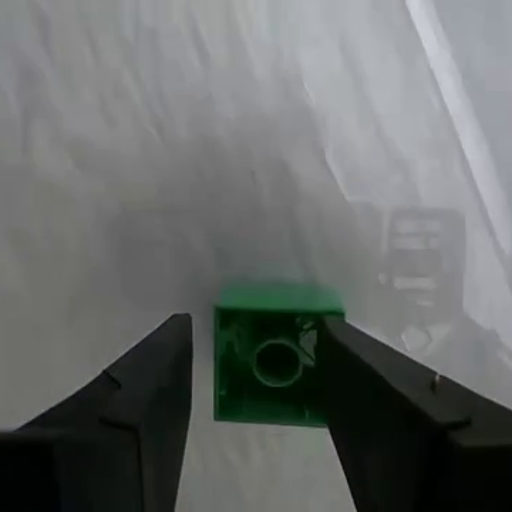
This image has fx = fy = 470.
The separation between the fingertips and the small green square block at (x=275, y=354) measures 0.5 in.
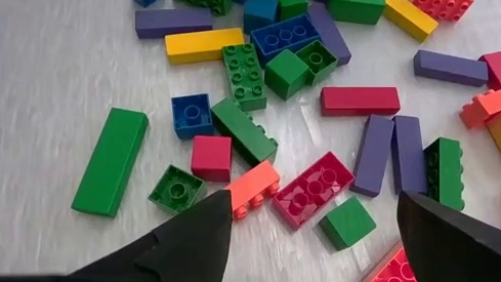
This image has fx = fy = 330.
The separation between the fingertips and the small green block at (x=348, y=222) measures 6.2 in.
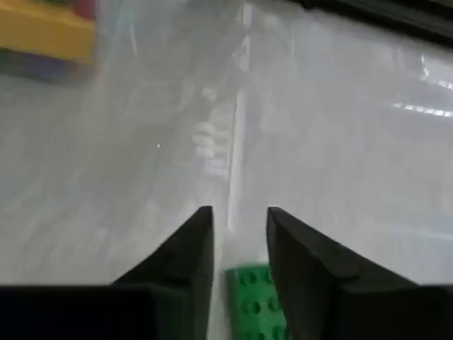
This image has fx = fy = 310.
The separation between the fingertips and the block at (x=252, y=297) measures 4.0 in.
